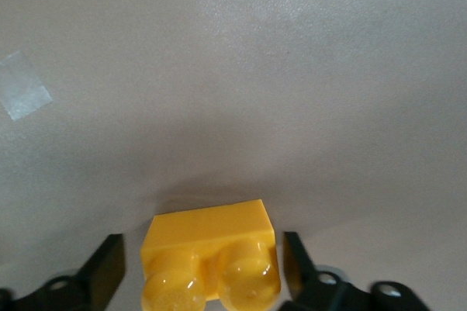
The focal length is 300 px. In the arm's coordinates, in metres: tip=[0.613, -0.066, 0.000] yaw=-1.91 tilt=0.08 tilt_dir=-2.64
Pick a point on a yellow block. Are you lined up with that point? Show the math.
Yellow block: at (209, 253)
Going straight down, the gripper lands at: (204, 241)
Gap right in the image ≈ 0.002 m
Gap up in the image ≈ 0.008 m, after correcting for the viewing angle (in raw pixels, the point is below the landing spot)
Image right, in the arm's axes = (cos(yaw), sin(yaw)) = (cos(-1.91), sin(-1.91)) = (-0.333, -0.943)
Image up, in the arm's axes = (-sin(yaw), cos(yaw)) = (0.943, -0.333)
Move = gap right × image right + gap up × image up = 0.002 × (-0.333, -0.943) + 0.008 × (0.943, -0.333) = (0.007, -0.005) m
Target = tip + move = (0.613, -0.066) + (0.007, -0.005) = (0.620, -0.071) m
Distance to move = √(0.007² + (-0.005)²) = 0.009 m
Lined up (within 0.02 m)? 0.009 < 0.02, so yes
